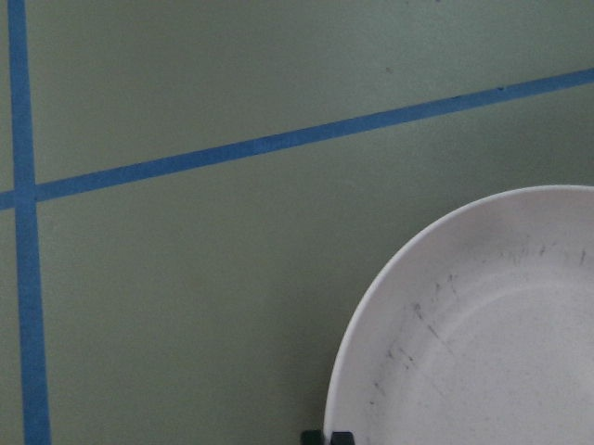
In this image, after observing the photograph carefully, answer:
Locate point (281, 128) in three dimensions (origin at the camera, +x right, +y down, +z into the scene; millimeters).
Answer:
(-9, -53, 236)

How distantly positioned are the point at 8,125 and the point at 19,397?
0.139 meters

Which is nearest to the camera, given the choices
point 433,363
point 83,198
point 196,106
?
point 433,363

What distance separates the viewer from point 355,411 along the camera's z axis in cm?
16.7

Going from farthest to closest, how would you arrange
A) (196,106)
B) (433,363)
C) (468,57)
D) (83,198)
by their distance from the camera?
(468,57)
(196,106)
(83,198)
(433,363)

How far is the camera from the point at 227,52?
0.255 meters

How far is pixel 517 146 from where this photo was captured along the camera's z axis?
0.239 m

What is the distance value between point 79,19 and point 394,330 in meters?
0.253

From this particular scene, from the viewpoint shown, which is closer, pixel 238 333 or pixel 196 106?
pixel 238 333

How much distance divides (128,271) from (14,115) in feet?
0.371

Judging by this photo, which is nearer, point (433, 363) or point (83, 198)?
point (433, 363)

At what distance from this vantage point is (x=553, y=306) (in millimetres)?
197

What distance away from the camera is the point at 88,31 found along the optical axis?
25.6 cm

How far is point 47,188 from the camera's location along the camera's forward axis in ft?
0.706

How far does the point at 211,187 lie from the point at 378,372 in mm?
119

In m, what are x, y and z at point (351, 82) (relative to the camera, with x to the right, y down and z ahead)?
(0.031, -0.083, 0.251)

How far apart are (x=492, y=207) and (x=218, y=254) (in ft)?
0.411

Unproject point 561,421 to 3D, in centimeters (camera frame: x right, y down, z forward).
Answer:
(11.1, 8.3, 18.0)

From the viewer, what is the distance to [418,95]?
25.0cm

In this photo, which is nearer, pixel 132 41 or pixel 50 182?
pixel 50 182

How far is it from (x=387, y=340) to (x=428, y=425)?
3.8cm

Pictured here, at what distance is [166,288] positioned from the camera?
0.652ft

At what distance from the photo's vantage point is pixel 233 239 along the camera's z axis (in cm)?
21.0
